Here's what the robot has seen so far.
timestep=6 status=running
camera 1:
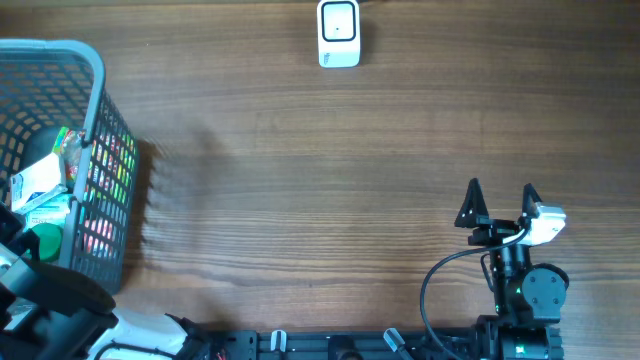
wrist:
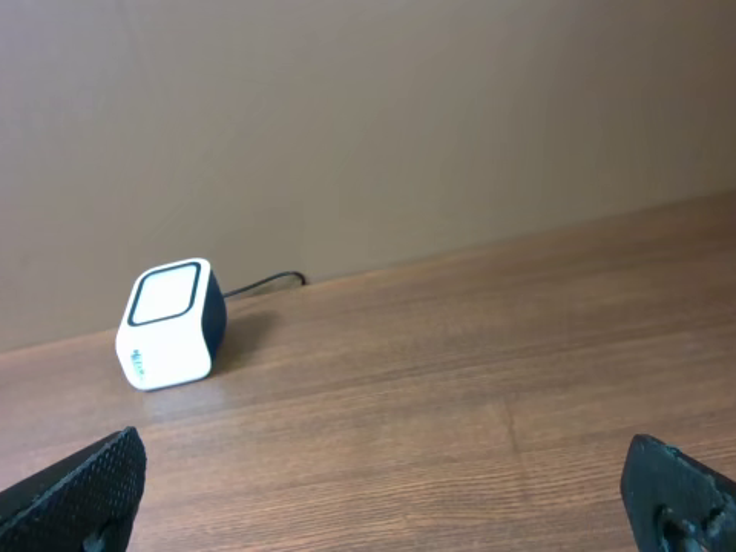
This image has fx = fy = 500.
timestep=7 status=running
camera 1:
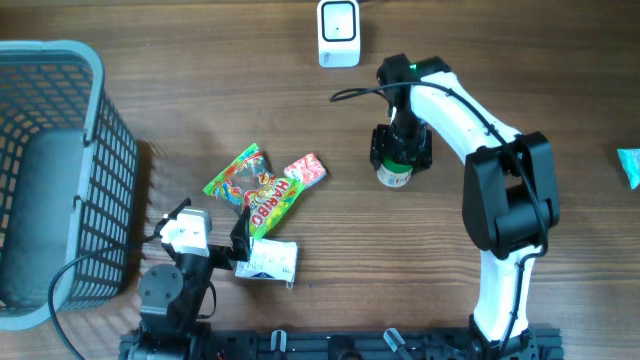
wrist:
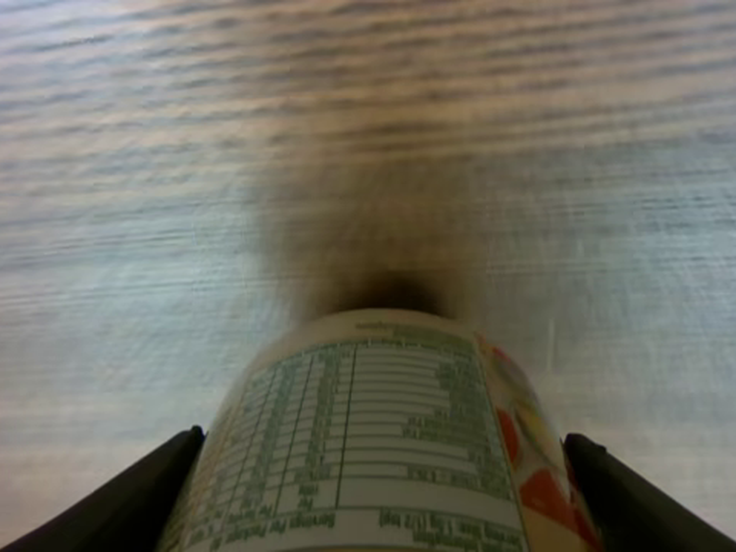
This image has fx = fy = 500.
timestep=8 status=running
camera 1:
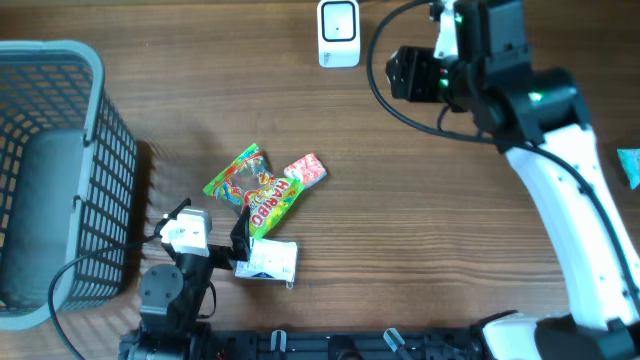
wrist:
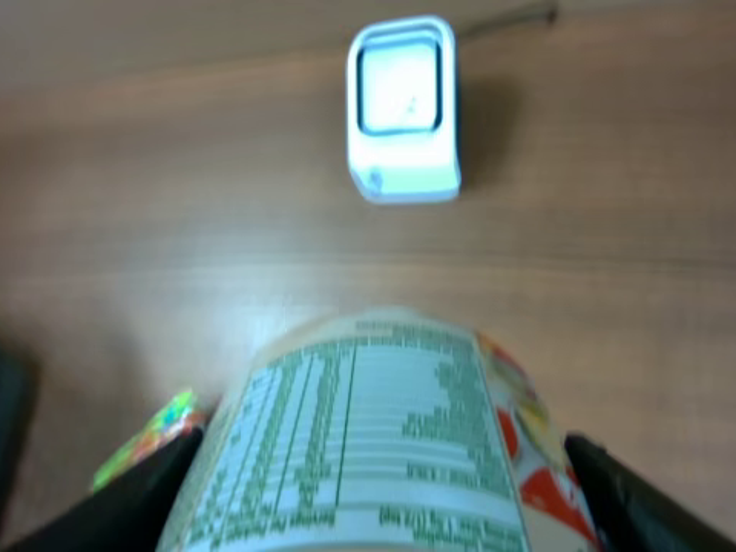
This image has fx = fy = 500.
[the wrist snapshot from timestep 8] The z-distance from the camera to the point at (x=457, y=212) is 43.6cm.
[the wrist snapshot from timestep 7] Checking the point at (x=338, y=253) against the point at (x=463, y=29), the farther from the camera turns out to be the point at (x=338, y=253).
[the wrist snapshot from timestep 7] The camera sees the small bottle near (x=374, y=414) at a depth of 6.8cm.
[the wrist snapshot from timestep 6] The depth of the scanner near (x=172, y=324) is 48.8cm.
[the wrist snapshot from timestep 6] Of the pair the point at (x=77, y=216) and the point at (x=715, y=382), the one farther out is the point at (x=77, y=216).
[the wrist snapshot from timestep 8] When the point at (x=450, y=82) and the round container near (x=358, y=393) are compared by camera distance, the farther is the point at (x=450, y=82).
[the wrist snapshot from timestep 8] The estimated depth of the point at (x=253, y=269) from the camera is 48.9cm.
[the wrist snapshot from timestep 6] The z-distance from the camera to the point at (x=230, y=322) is 60.2cm.
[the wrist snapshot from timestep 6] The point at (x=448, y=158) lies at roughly 57.8cm from the camera.
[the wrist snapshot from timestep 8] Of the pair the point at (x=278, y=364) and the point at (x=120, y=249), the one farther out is the point at (x=120, y=249).
